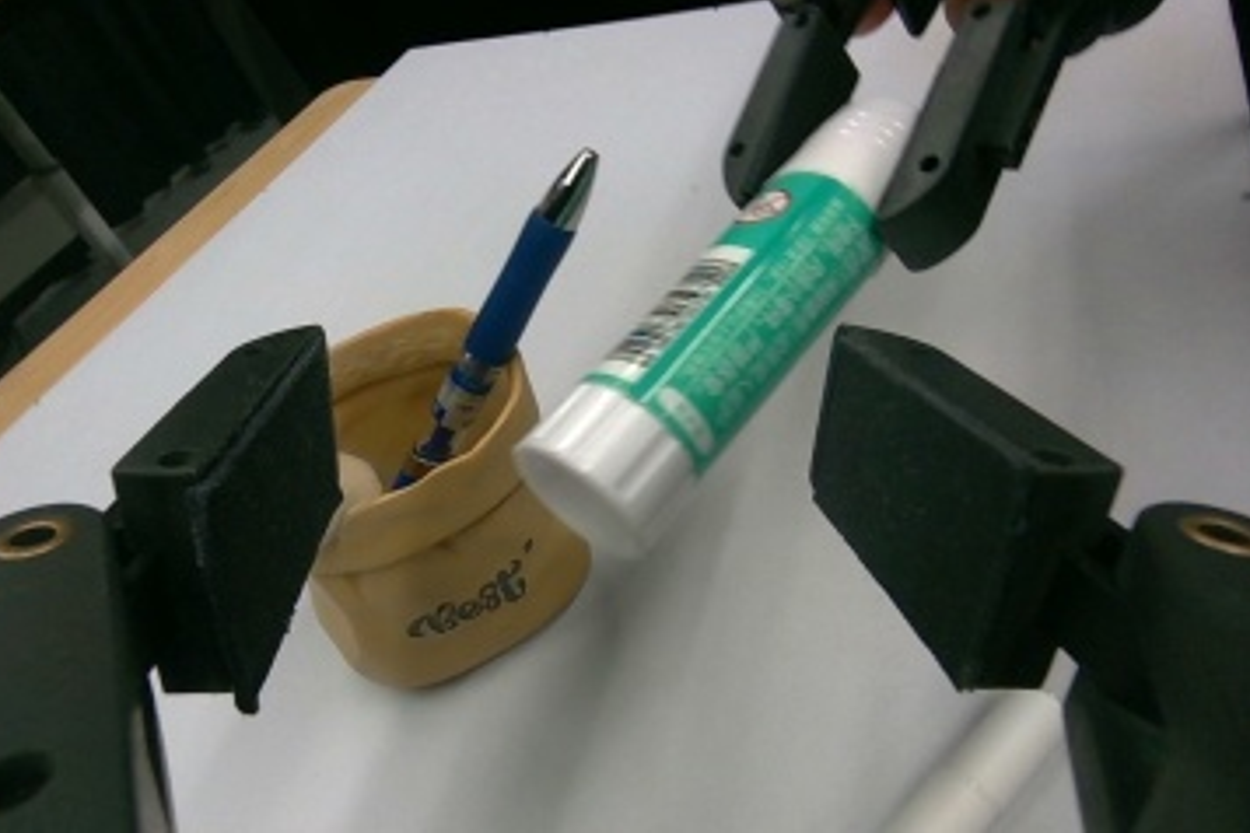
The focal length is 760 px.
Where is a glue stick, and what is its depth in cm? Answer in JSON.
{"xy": [614, 456], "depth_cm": 11.3}
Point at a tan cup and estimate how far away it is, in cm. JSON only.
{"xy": [449, 565], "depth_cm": 18.7}
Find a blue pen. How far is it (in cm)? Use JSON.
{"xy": [547, 232], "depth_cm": 16.6}
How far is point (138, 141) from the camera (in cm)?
219.9
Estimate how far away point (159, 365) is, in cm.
39.4
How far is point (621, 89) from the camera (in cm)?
45.0
